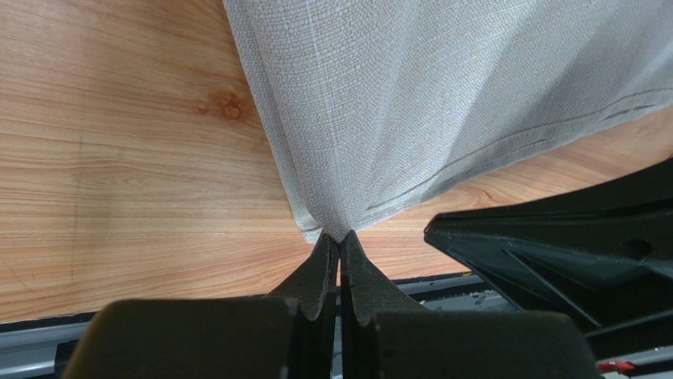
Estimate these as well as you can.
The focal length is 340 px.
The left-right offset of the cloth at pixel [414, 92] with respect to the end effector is 2.9 centimetres right.
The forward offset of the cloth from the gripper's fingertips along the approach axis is 3.6 centimetres.
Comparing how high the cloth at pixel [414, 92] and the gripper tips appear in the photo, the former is higher.
